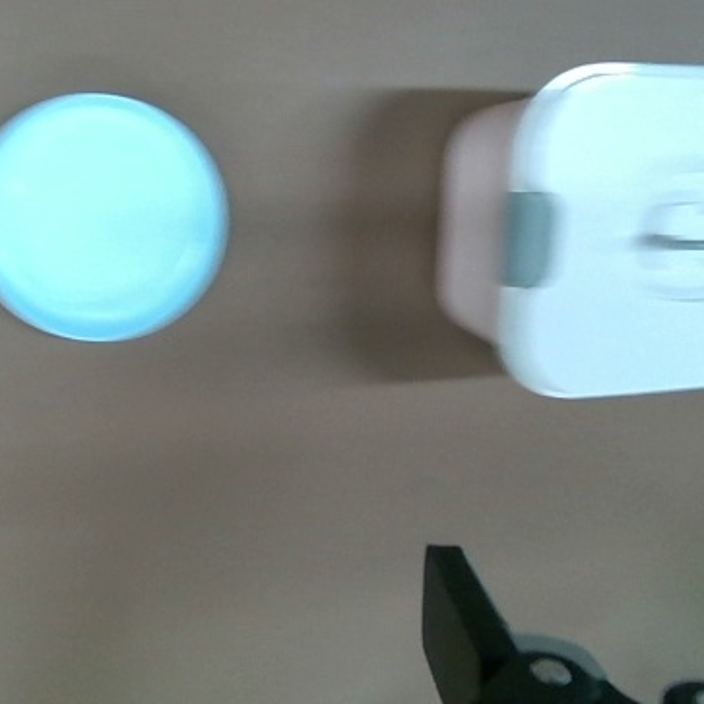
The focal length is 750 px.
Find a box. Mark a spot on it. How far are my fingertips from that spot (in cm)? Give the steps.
Where the fingertips would meet: pixel (201, 587), depth ≈ 16.4 cm
Box: pixel (677, 227), depth ≈ 54.7 cm
Forward = object depth - fingertip depth = 54.7 - 16.4 = 38.3 cm
Right of the fingertips ≈ 32.5 cm
Down from the fingertips ≈ -11.7 cm
Total distance = sqrt(forward^2 + right^2 + down^2) = sqrt(38.3^2 + 32.5^2 + (-11.7)^2) = 51.6 cm
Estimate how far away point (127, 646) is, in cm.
66.1
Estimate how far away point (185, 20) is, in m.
0.57
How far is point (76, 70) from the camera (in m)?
0.56
